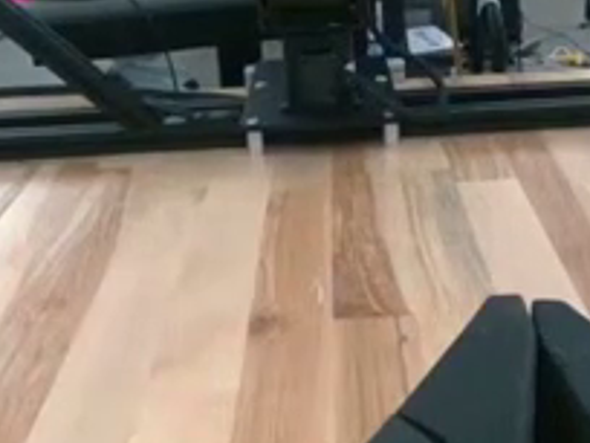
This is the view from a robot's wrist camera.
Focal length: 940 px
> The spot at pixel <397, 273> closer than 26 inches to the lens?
Yes.
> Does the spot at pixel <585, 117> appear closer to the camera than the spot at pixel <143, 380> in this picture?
No.
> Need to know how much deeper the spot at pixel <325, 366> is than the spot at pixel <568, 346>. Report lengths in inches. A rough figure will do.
14 inches.
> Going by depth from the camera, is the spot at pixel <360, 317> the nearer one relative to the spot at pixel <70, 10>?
Yes.
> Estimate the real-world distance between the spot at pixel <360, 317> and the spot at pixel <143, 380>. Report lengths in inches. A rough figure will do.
4 inches.
